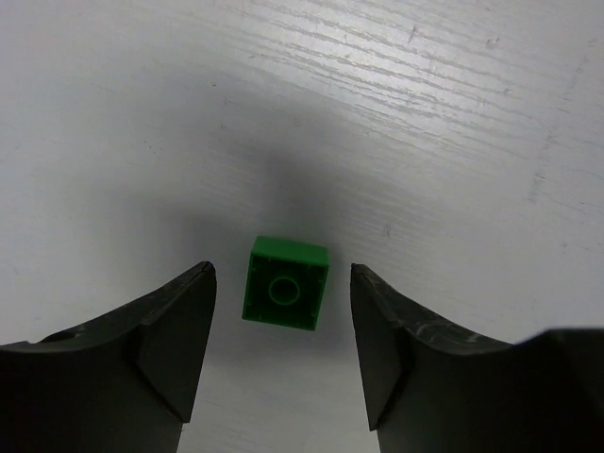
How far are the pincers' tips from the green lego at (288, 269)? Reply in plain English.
The gap from the gripper tips to the green lego at (288, 269) is around 3 mm.
